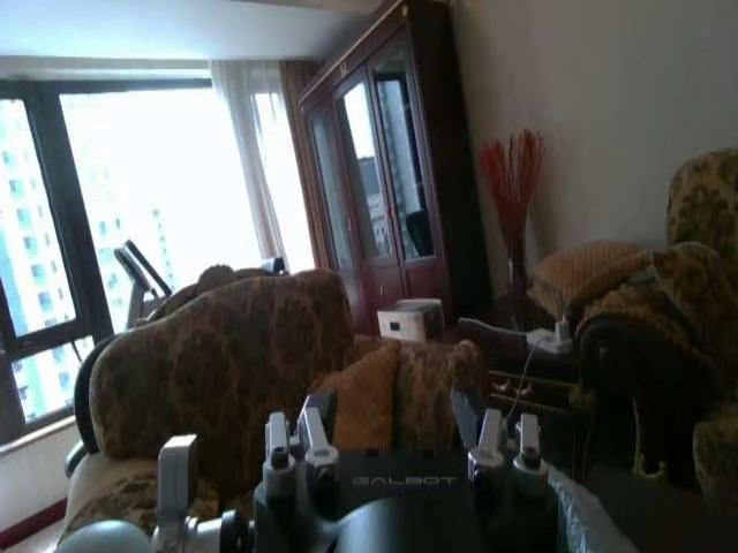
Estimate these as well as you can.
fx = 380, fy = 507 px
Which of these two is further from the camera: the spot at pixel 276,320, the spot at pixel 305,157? The spot at pixel 305,157
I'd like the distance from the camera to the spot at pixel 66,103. 2.71 m
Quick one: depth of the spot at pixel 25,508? 2.61 m
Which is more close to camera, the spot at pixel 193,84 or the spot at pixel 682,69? The spot at pixel 682,69
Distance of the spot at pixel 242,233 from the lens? 3.40 m
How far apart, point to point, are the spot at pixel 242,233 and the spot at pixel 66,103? 1.41 m
